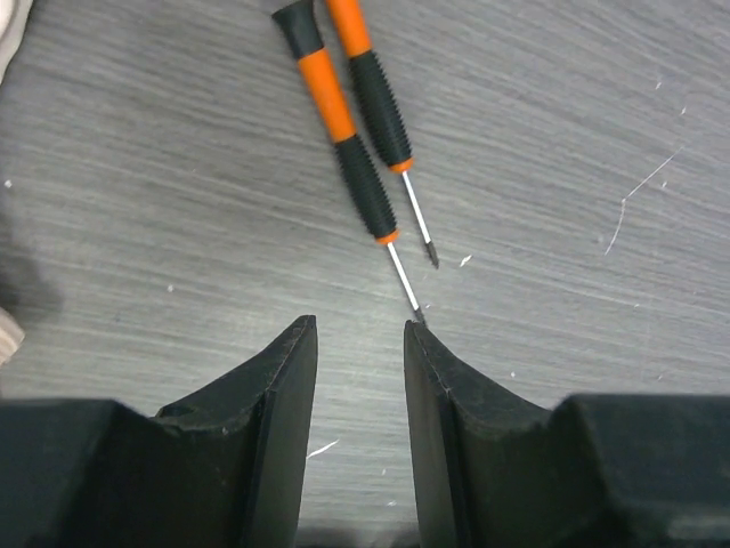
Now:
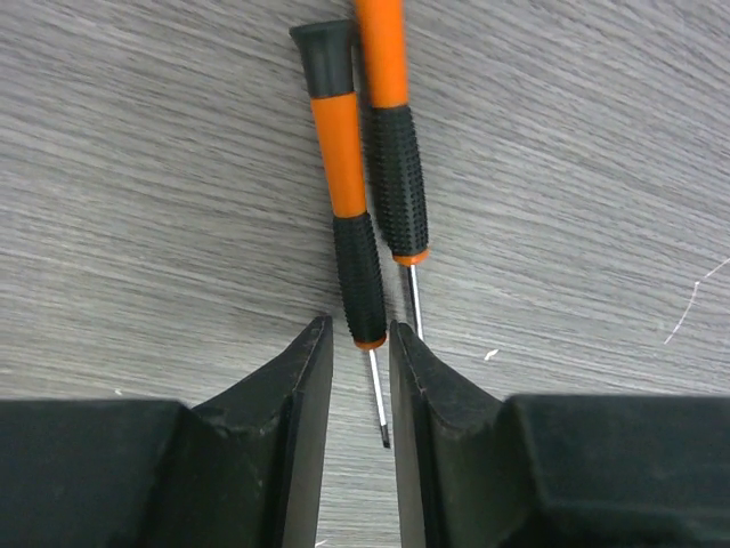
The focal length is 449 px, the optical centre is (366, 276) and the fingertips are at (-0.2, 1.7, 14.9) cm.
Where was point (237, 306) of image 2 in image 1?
[265, 212]
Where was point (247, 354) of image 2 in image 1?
[272, 256]
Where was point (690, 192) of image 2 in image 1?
[607, 122]
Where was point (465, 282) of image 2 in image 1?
[441, 195]
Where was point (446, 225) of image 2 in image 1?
[422, 147]
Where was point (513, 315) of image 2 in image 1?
[481, 225]
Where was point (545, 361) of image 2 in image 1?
[510, 268]
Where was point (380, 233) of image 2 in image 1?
[372, 153]
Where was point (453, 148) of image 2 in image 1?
[423, 86]
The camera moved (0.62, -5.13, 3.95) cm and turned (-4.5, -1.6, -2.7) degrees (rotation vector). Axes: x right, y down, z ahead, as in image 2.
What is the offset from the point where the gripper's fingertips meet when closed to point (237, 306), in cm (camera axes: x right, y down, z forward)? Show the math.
Same point in image 1: (265, 212)
Lens distortion: small
Without the rotation = (265, 212) rotated by (4.5, 1.6, 2.7) degrees = (281, 172)
Shift in y = 172 - 306 = -134 px
Pixels from centre = 172 - 276 = -104 px
Depth = (focal length * move down - pixels from centre * move ahead) / shift = (449 * (-5.13) - (-104) * 3.95) / (-134) = (-2303.37 - (-410.8)) / (-134) = -1892.57 / (-134) = 14.1 cm
Right of the camera = (x - centre x) * depth / focal length = (237 - 366) * 14.1 / 449 = -4.1 cm
Down from the camera = (y - centre y) * depth / focal length = (306 - 276) * 14.1 / 449 = 0.9 cm
Offset = (right, down, depth) - fingertips = (-4.1, 0.9, 14.1) - (-0.2, 1.7, 14.9) = (-3.9, -0.8, -0.8) cm
Would closing now pinch that exact spot? maybe
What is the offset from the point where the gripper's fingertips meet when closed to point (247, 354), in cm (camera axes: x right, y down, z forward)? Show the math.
Same point in image 1: (272, 256)
Lens distortion: small
Without the rotation = (272, 256) rotated by (4.5, 1.6, 2.7) degrees = (286, 217)
Shift in y = 217 - 354 = -137 px
Pixels from centre = 217 - 276 = -59 px
Depth = (focal length * move down - pixels from centre * move ahead) / shift = (449 * (-5.13) - (-59) * 3.95) / (-137) = (-2303.37 - (-233.05)) / (-137) = -2070.32 / (-137) = 15.1 cm
Right of the camera = (x - centre x) * depth / focal length = (247 - 366) * 15.1 / 449 = -4.0 cm
Down from the camera = (y - centre y) * depth / focal length = (354 - 276) * 15.1 / 449 = 2.6 cm
Offset = (right, down, depth) - fingertips = (-4.0, 2.6, 15.1) - (-0.2, 1.7, 14.9) = (-3.8, 0.9, 0.2) cm
Would closing now pinch that exact spot? maybe
